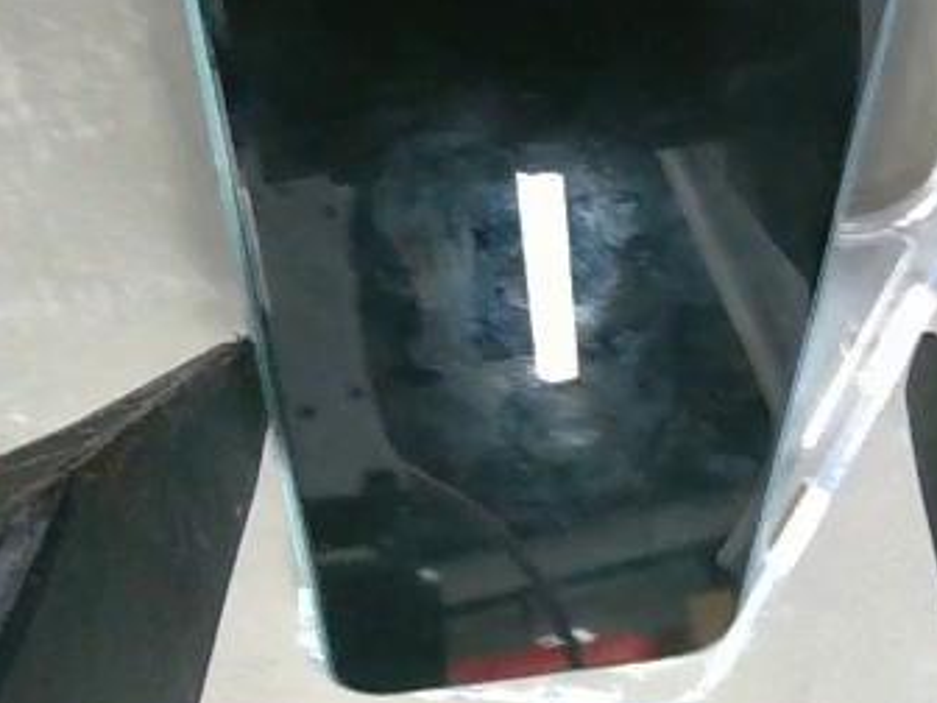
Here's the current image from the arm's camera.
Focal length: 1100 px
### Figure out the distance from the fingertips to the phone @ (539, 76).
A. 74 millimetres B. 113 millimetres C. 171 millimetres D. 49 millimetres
D

